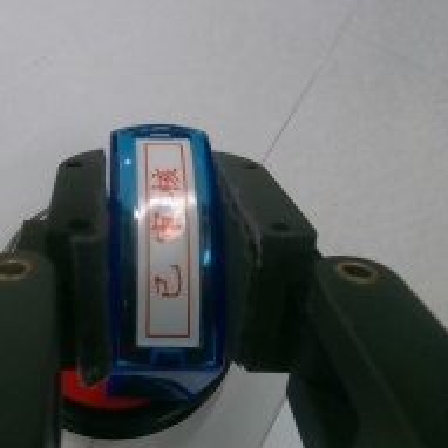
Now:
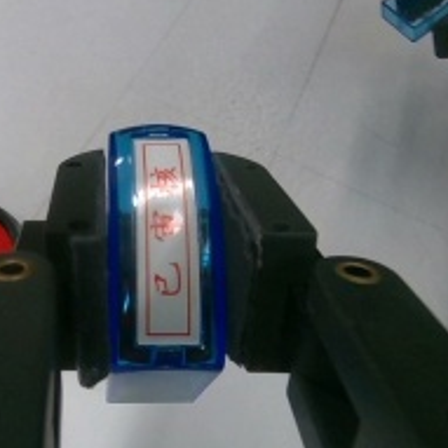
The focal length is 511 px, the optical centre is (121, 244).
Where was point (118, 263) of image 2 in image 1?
moved
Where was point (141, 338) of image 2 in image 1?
moved
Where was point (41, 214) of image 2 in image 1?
hidden
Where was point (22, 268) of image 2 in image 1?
on the gripper
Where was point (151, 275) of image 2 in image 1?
moved
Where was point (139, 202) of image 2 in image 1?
moved
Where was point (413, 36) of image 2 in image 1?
out of view
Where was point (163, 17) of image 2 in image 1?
out of view
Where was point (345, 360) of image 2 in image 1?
on the gripper
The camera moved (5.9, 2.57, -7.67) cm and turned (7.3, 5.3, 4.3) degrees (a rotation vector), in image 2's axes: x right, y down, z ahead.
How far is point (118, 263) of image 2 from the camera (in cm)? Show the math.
In image 1: it moved, so can't triangulate
Depth ≈ 8.5 cm
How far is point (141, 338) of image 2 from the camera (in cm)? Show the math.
In image 1: it moved, so can't triangulate
Depth ≈ 8.7 cm
